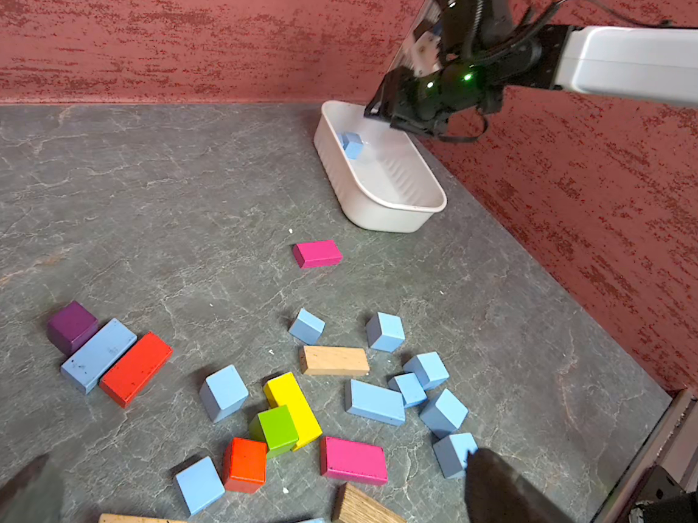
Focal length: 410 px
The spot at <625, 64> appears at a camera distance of 430 mm.
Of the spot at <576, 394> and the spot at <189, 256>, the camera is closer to the spot at <189, 256>.
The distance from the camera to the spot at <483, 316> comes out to 643 mm.
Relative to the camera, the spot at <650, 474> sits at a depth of 582 mm.
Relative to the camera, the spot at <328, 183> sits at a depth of 675 mm.
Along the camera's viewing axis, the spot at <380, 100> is 626 mm out.
